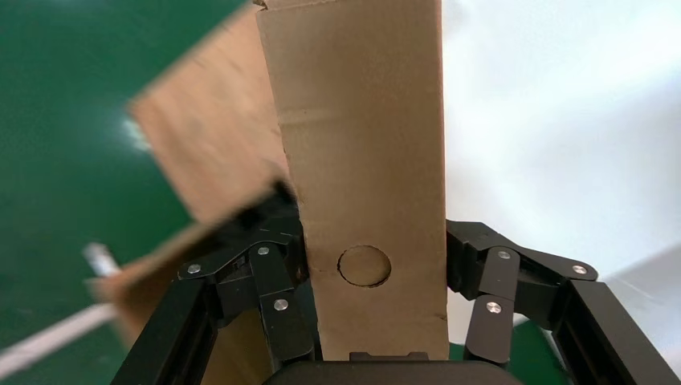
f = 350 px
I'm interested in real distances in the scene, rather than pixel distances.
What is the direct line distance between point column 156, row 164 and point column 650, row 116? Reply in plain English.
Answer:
distance from point column 156, row 164 to point column 650, row 116 is roughly 0.754m
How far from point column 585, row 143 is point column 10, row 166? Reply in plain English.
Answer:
Point column 10, row 166 and point column 585, row 143 sit about 0.943m from each other.
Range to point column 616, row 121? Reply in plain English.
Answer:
From the viewpoint of this photo, point column 616, row 121 is 0.495m away.
